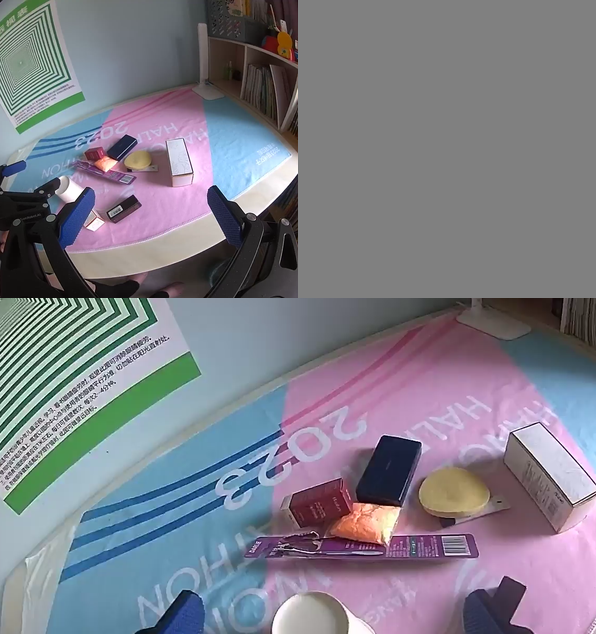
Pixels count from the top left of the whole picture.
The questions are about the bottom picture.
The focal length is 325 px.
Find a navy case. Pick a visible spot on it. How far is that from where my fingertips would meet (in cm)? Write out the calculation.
Where the fingertips would meet: at (333, 594), depth ~ 13.1 cm
Navy case: at (389, 471), depth ~ 34.5 cm
Ahead = object depth - fingertip depth = 34.5 - 13.1 = 21.4 cm
Right of the fingertips ~ 6.0 cm
Down from the fingertips ~ -7.7 cm
Distance = sqrt(ahead**2 + right**2 + down**2) = sqrt(21.4**2 + 6.0**2 + (-7.7)**2) = 23.5 cm
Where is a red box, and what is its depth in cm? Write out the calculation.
Position in the image: (318, 502)
Opposite edges: (285, 515), (350, 494)
Size in pixels = sqrt((350 - 285)**2 + (515 - 494)**2) = 68 px
Physical size ~ 7.0 cm
Distance from the camera = focal length * physical size / size in pixels = 325 * 7.0 / 68 = 33.5 cm
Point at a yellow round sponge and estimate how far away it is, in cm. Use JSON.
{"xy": [454, 492], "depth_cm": 31.8}
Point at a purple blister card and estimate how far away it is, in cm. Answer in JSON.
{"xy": [365, 548], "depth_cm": 30.5}
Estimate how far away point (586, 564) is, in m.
0.25
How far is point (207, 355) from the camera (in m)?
0.48
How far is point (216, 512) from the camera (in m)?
0.39
